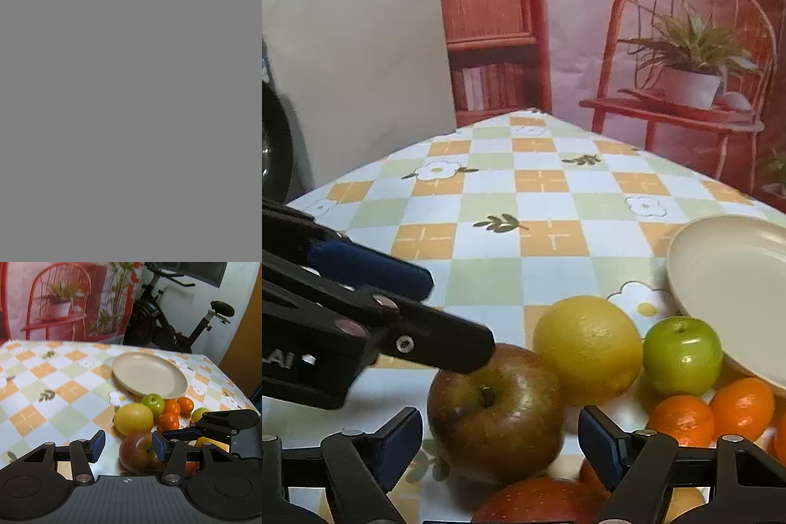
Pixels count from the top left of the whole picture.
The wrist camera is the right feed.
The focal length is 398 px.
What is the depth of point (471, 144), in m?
0.496
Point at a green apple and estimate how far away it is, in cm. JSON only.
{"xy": [682, 356], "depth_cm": 18.4}
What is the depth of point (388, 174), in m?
0.445
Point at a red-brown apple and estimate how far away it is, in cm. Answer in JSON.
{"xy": [496, 411], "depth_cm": 13.6}
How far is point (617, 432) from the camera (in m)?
0.108
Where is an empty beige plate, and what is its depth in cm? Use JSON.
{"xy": [777, 295], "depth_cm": 25.8}
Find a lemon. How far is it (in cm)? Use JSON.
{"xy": [585, 348], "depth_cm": 18.4}
